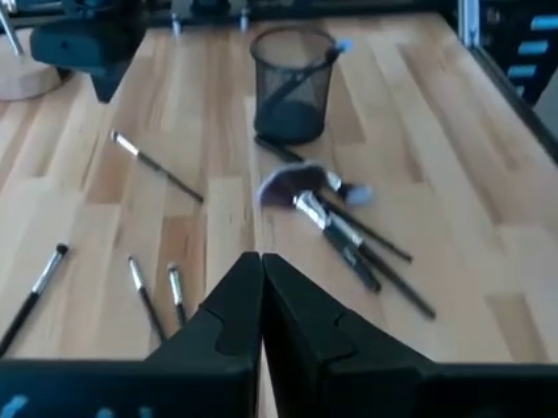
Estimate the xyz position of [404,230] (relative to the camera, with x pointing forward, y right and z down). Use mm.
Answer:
(408, 114, 20)

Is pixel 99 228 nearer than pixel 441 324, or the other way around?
pixel 441 324

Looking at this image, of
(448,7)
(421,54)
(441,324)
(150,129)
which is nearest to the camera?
(441,324)

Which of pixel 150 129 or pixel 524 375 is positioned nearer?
pixel 524 375

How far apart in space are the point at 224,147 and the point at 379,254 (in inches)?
8.05

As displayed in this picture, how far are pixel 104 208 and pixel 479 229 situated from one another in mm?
358

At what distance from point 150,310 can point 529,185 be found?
1.263 feet

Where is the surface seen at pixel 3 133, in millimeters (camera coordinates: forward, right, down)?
(483, -338, -93)

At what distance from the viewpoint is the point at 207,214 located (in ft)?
1.353

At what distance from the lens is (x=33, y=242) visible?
1.246 ft

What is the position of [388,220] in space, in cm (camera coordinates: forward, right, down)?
(41.6, 10.2, 1.0)

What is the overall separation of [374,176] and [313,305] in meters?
0.392

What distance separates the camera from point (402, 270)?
379mm

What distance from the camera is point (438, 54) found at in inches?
24.35

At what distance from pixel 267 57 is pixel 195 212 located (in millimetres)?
190

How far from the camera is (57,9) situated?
671mm

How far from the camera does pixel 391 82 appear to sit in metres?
0.572

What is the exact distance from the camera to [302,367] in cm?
7.2

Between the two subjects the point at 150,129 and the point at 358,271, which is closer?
the point at 358,271

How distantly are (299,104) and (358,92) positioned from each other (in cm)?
14.1

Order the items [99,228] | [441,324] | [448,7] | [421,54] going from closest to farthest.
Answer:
[441,324], [99,228], [421,54], [448,7]

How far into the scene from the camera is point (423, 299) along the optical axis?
1.187ft

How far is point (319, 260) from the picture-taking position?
383 mm
